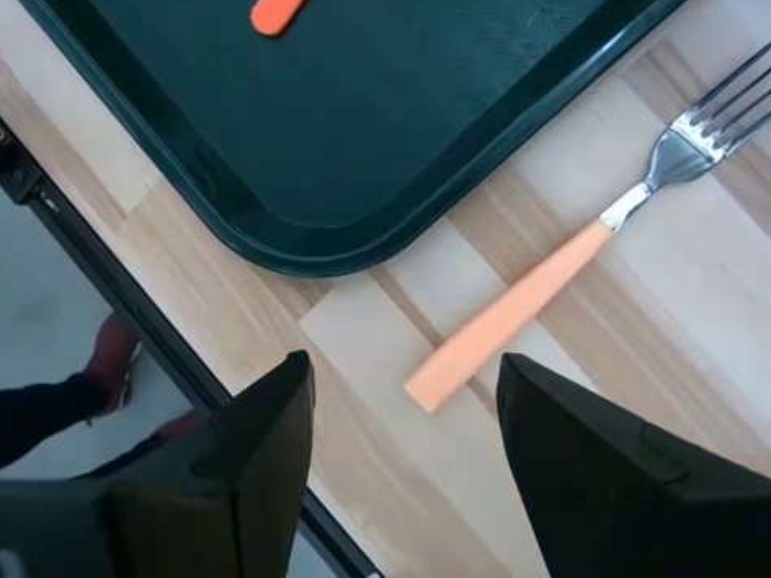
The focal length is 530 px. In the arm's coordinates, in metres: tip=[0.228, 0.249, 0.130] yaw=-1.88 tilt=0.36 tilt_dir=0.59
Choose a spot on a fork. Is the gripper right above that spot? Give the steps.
Fork: at (716, 126)
Spot straight below the gripper: (465, 284)
Error right in the image ≈ 0.100 m
Error up in the image ≈ 0.069 m
Image right, in the arm's axes = (cos(yaw), sin(yaw)) = (cos(-1.88), sin(-1.88)) = (-0.304, -0.953)
Image up, in the arm's axes = (-sin(yaw), cos(yaw)) = (0.953, -0.304)
Move = error right · image right + error up · image up = 0.100 · (-0.304, -0.953) + 0.069 · (0.953, -0.304) = (0.035, -0.116) m
Goal = tip + move = (0.228, 0.249) + (0.035, -0.116) = (0.263, 0.133) m
Distance to move = √(0.035² + (-0.116)²) = 0.121 m
Lined up (within 0.02 m)? 0.121 ≥ 0.02, so no
